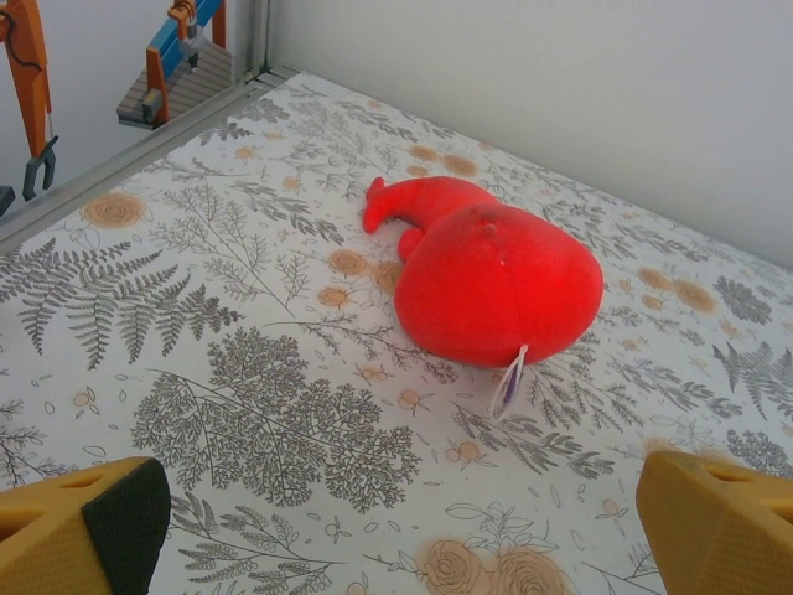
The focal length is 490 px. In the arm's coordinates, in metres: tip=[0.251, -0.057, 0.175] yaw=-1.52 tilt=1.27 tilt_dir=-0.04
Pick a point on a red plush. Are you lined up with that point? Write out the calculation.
Red plush: pixel (497, 282)
Going straight down, the gripper lands: below the picture
Gap right in the picture ~ 0.077 m
Gap up in the picture ~ 0.158 m
Picture right, in the arm's axes = (cos(yaw), sin(yaw)) = (cos(-1.52), sin(-1.52)) = (0.051, -0.999)
Picture up, in the arm's axes = (-sin(yaw), cos(yaw)) = (0.999, 0.051)
Move = gap right * picture right + gap up * picture up = 0.077 * (0.051, -0.999) + 0.158 * (0.999, 0.051) = (0.162, -0.069) m
Goal = tip + move = (0.251, -0.057) + (0.162, -0.069) = (0.413, -0.126) m
Distance to move = sqrt(0.162**2 + (-0.069)**2) = 0.176 m
Lined up (within 0.02 m)? 0.176 >= 0.02, so no
